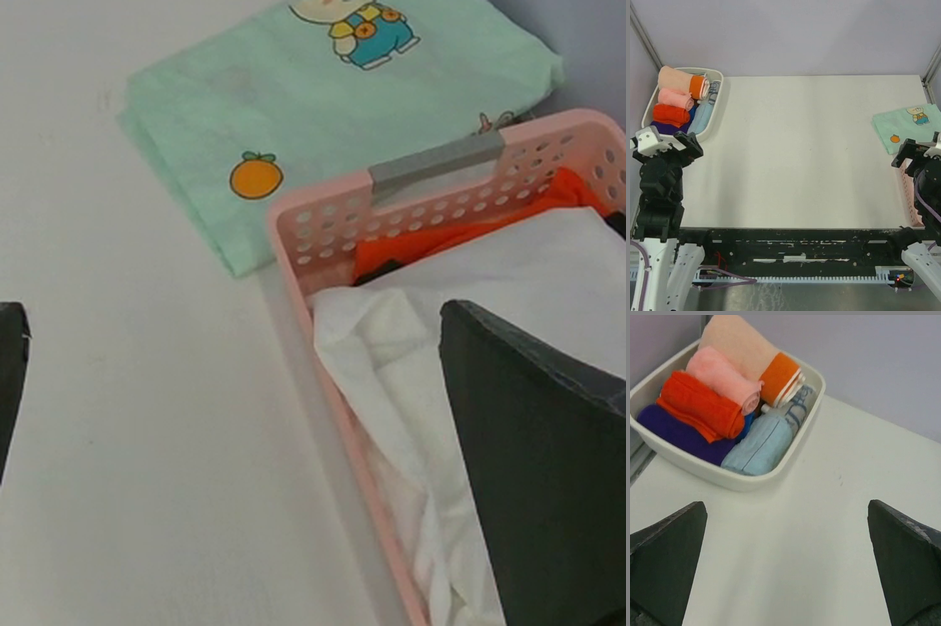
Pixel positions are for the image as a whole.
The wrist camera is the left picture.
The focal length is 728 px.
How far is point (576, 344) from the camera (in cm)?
36.3
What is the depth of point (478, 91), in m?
0.511
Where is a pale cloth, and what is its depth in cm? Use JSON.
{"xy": [538, 277], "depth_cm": 38.6}
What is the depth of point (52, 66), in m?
0.565
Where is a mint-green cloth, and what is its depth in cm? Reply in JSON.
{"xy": [336, 96], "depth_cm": 52.1}
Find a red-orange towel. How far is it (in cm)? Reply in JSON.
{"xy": [428, 244], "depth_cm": 44.7}
